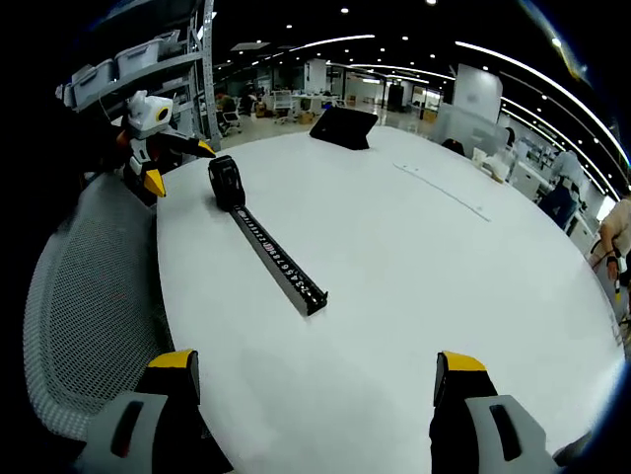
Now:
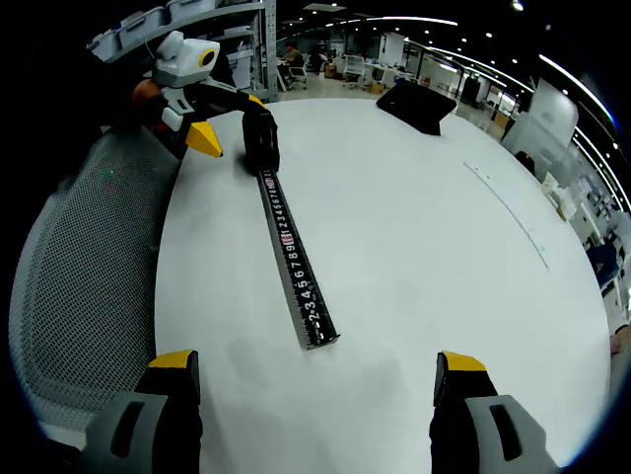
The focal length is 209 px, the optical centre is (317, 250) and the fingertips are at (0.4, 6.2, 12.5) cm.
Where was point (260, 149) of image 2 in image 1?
[229, 190]
